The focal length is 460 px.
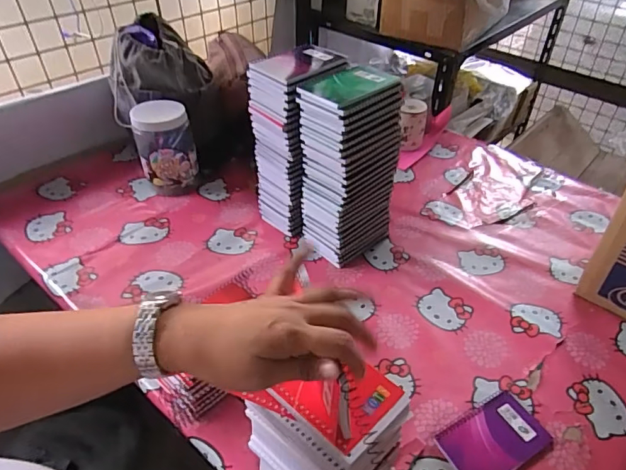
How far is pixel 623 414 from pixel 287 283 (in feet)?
1.643

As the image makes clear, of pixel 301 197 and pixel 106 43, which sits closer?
pixel 301 197

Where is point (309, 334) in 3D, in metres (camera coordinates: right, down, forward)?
(-0.002, 0.070, 0.321)

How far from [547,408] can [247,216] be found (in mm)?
596

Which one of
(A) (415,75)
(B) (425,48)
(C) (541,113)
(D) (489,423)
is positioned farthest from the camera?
(C) (541,113)

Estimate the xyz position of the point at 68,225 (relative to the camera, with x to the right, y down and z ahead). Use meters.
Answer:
(-0.432, -0.015, 0.871)

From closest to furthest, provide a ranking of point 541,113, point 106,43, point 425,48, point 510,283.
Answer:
point 510,283 → point 106,43 → point 425,48 → point 541,113

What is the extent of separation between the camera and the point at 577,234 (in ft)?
2.760

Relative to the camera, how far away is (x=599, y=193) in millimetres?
926

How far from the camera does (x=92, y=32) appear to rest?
100.3cm

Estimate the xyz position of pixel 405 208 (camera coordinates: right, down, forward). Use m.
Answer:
(0.183, -0.051, 0.903)

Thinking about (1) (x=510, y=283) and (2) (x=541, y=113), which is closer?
(1) (x=510, y=283)

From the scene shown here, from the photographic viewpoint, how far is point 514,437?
538mm

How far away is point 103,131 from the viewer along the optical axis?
3.480 ft

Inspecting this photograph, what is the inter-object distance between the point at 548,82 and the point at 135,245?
5.325 ft

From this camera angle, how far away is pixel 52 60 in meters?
0.967

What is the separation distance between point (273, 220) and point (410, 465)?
1.609 ft

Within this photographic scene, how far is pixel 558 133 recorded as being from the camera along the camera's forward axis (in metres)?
1.694

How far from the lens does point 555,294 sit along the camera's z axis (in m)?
0.727

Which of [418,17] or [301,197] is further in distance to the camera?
[418,17]

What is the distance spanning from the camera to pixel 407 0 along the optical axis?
3.484 ft

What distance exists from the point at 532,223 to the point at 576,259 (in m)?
0.113

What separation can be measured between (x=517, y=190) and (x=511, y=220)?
4.44 inches
